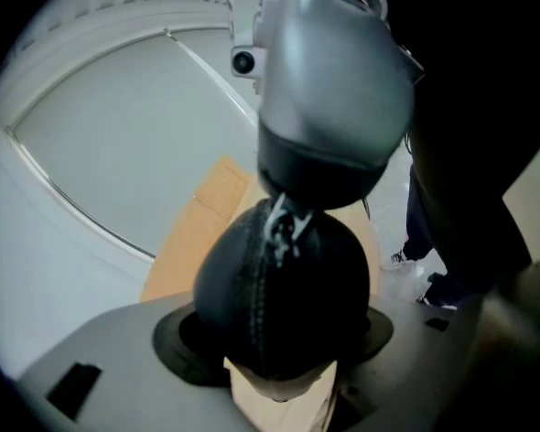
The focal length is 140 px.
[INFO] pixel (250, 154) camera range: 1342 millimeters.
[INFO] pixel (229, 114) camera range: 1178 millimeters.
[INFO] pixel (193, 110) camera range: 920 millimeters.
